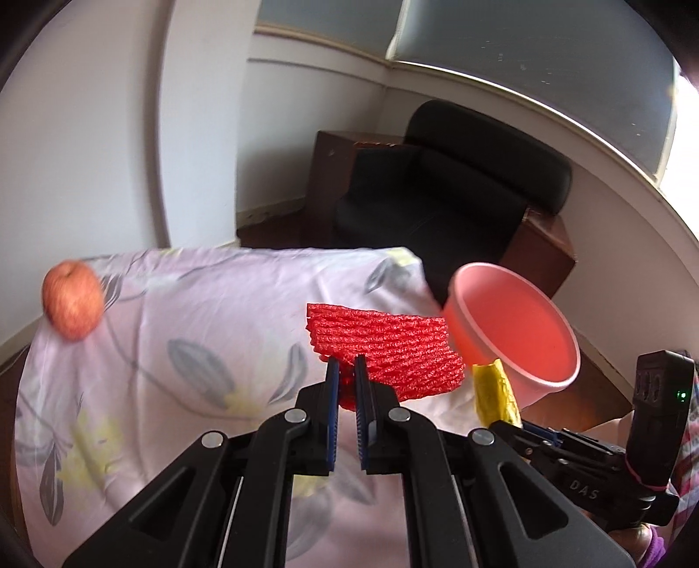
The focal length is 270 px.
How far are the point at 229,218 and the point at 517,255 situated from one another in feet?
3.159

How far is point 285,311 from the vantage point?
0.277 meters

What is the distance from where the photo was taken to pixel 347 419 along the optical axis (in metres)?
0.208

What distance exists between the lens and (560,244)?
0.521 meters

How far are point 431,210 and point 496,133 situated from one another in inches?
20.50

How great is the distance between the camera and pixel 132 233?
2.381 ft

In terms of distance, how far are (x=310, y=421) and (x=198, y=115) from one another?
883 mm

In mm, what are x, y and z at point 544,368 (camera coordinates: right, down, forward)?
(301, 111, 320)

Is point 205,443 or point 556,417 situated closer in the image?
point 205,443

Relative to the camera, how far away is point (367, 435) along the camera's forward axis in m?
0.073

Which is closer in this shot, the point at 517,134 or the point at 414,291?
the point at 414,291

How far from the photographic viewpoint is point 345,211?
862 mm

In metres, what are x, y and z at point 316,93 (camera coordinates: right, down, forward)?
(-0.149, -0.983, 1.028)

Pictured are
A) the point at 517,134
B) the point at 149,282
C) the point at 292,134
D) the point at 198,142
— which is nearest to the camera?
the point at 149,282

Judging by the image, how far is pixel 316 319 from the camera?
15.0 cm

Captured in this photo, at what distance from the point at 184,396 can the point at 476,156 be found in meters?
1.256

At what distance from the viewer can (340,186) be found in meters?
0.862

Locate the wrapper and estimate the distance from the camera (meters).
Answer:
[496, 389], 0.170 meters
